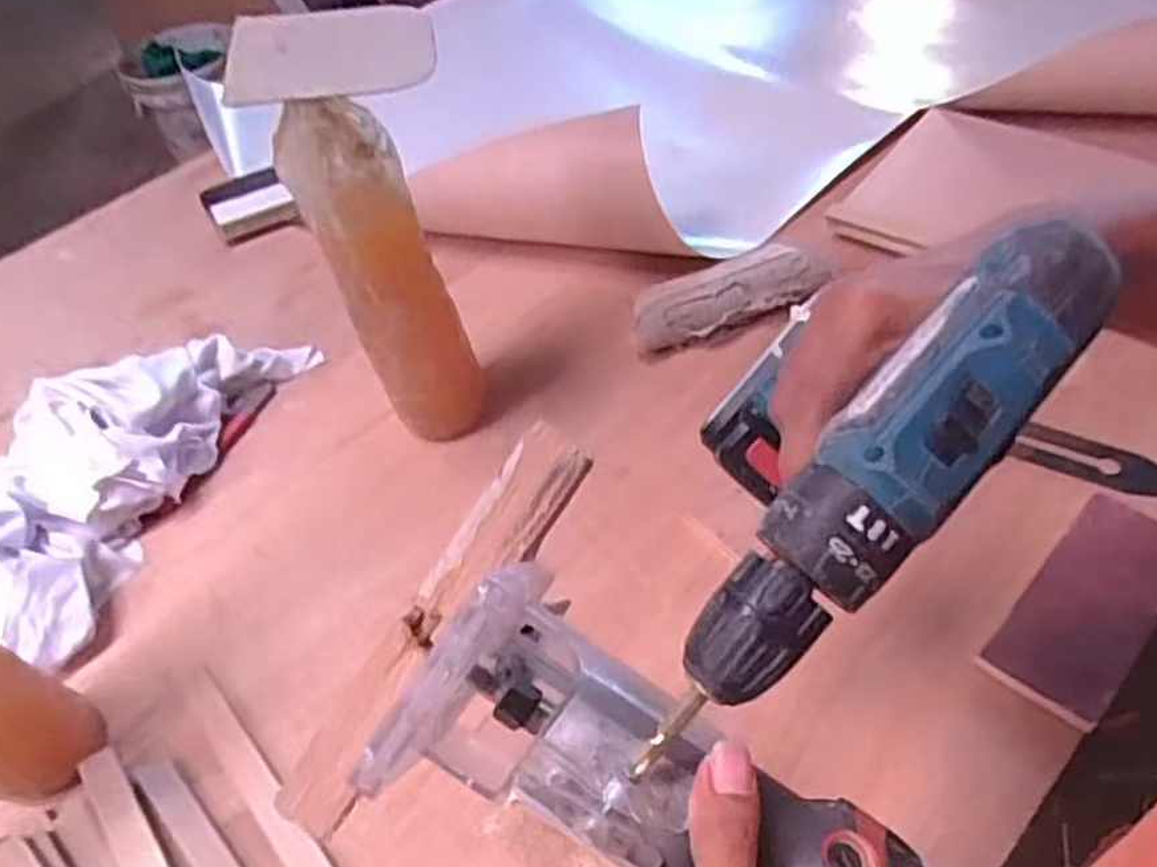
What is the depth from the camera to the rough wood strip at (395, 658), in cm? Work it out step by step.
Opposite edges: (567, 438), (289, 822)
Physical size across the view ≈ 19.2 cm
Size in pixels = √((567 - 289)² + (822 - 438)²) = 474 px
Focal length ≈ 860 px
Distance = focal length × physical size / size in pixels = 860 × 19.2 / 474 = 34.8 cm
